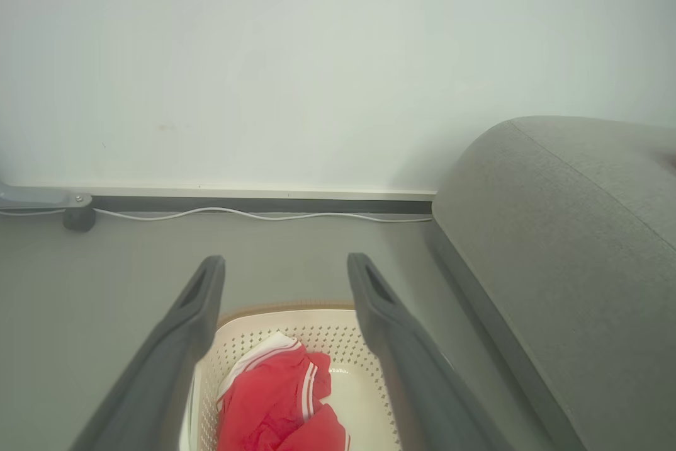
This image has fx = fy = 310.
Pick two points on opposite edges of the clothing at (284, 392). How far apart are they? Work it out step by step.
True size ≈ 16.8 cm
Endpoints: (223, 392), (331, 392)
Apparent size = 331 − 223 = 108 px
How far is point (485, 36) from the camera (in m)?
0.564
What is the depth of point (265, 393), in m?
0.438
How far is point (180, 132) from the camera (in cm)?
63.2
